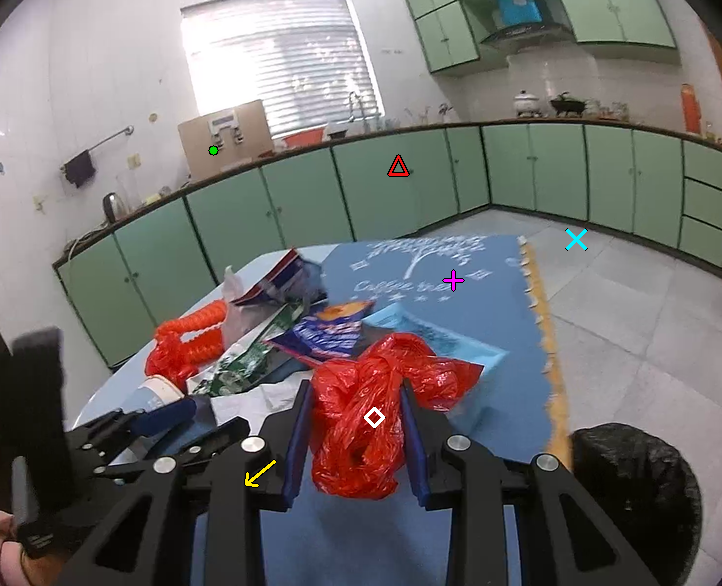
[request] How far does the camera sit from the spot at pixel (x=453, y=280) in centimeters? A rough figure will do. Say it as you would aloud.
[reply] thirty-seven centimetres
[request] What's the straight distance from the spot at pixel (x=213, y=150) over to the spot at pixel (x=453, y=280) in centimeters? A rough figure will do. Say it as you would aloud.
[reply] one hundred seventy-four centimetres
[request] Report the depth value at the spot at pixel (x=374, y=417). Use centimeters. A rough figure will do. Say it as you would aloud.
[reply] eleven centimetres
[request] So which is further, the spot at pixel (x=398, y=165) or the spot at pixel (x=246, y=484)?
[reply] the spot at pixel (x=398, y=165)
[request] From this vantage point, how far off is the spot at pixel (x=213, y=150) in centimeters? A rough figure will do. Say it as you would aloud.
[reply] one hundred fifty-one centimetres
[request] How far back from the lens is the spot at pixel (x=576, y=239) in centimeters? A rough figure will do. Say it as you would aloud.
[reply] one hundred fifty-eight centimetres
